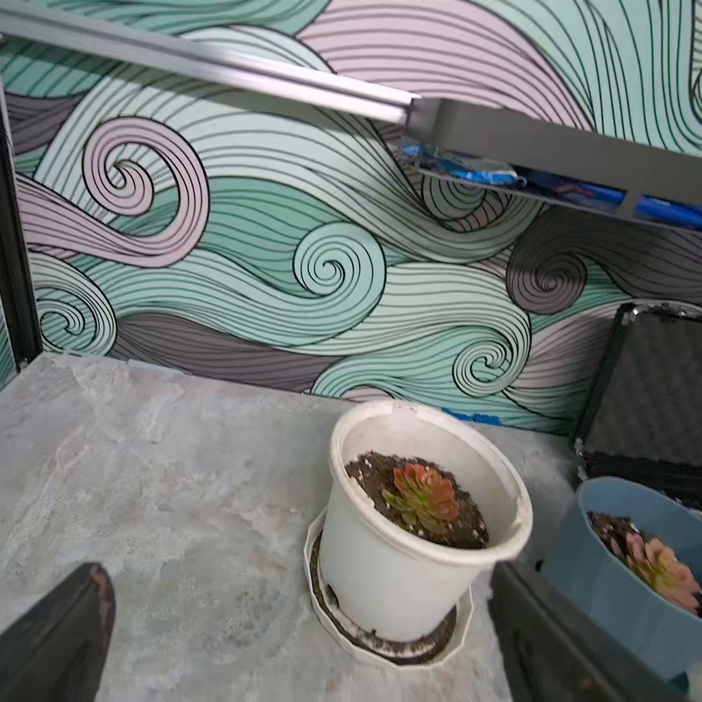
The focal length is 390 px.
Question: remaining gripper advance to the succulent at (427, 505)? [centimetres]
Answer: 18.4cm

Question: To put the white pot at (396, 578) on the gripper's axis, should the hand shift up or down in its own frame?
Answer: Down

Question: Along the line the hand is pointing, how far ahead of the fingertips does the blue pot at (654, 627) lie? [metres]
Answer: 0.115m

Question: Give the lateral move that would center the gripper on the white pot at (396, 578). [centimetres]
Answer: 7.1cm right

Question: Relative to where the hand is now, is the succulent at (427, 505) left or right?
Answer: Right

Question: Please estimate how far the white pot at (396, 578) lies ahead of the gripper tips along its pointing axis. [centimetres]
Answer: 13.0cm

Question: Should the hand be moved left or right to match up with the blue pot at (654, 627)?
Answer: Right

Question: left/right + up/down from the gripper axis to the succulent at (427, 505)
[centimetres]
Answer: 10.8cm right / 17.2cm down

